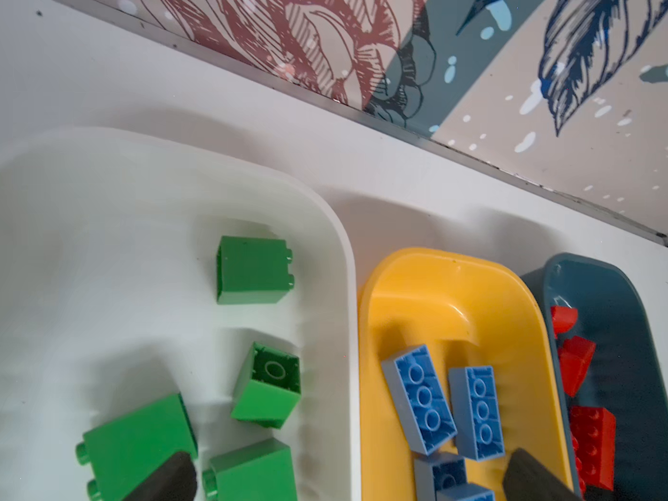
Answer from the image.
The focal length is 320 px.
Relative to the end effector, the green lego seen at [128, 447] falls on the left.
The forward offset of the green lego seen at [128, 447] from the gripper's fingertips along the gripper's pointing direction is four centimetres.
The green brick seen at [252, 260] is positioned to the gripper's left.
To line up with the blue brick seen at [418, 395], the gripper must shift right.
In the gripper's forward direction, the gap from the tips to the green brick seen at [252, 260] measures twelve centimetres.
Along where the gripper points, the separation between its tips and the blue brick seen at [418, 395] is twelve centimetres.
